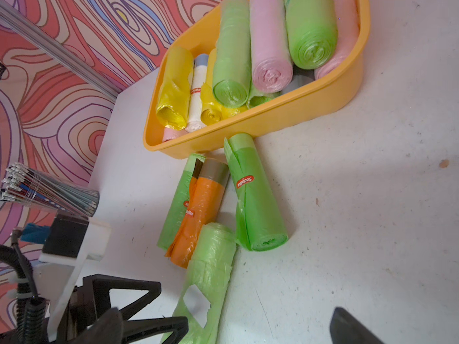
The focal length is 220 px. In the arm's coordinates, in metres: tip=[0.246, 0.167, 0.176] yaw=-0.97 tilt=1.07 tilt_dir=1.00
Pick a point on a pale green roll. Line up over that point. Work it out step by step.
Pale green roll: pixel (208, 273)
Where the gripper would land: (325, 319)
Error right in the picture: about -0.113 m
Error up in the picture: about 0.044 m
Picture right, in the arm's axes = (cos(yaw), sin(yaw)) = (cos(-0.97), sin(-0.97)) = (0.565, -0.825)
Picture up, in the arm's axes = (-sin(yaw), cos(yaw)) = (0.825, 0.565)
Move = error right * picture right + error up * picture up = -0.113 * (0.565, -0.825) + 0.044 * (0.825, 0.565) = (-0.028, 0.118) m
New position = tip + move = (0.246, 0.167) + (-0.028, 0.118) = (0.218, 0.285) m
Distance to move = sqrt((-0.028)^2 + 0.118^2) = 0.121 m
Lined up before moving (within 0.02 m)? 0.121 >= 0.02, so no
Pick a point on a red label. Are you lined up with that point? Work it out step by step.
Red label: pixel (246, 179)
Where the gripper would land: (325, 319)
Error right in the picture: about -0.055 m
Error up in the picture: about 0.143 m
Picture right, in the arm's axes = (cos(yaw), sin(yaw)) = (cos(-0.97), sin(-0.97)) = (0.565, -0.825)
Picture up, in the arm's axes = (-sin(yaw), cos(yaw)) = (0.825, 0.565)
Move = error right * picture right + error up * picture up = -0.055 * (0.565, -0.825) + 0.143 * (0.825, 0.565) = (0.087, 0.126) m
New position = tip + move = (0.246, 0.167) + (0.087, 0.126) = (0.333, 0.293) m
Distance to move = sqrt(0.087^2 + 0.126^2) = 0.153 m
Lined up (within 0.02 m)? 0.153 >= 0.02, so no
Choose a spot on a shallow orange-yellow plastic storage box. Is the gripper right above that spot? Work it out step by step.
Shallow orange-yellow plastic storage box: pixel (316, 99)
Where the gripper would land: (325, 319)
Error right in the picture: about 0.044 m (measured parallel to the ground, though from here the point appears left of the landing spot)
Error up in the picture: about 0.197 m
Picture right, in the arm's axes = (cos(yaw), sin(yaw)) = (cos(-0.97), sin(-0.97)) = (0.565, -0.825)
Picture up, in the arm's axes = (-sin(yaw), cos(yaw)) = (0.825, 0.565)
Move = error right * picture right + error up * picture up = 0.044 * (0.565, -0.825) + 0.197 * (0.825, 0.565) = (0.187, 0.075) m
New position = tip + move = (0.246, 0.167) + (0.187, 0.075) = (0.433, 0.242) m
Distance to move = sqrt(0.187^2 + 0.075^2) = 0.201 m
Lined up (within 0.02 m)? 0.201 >= 0.02, so no
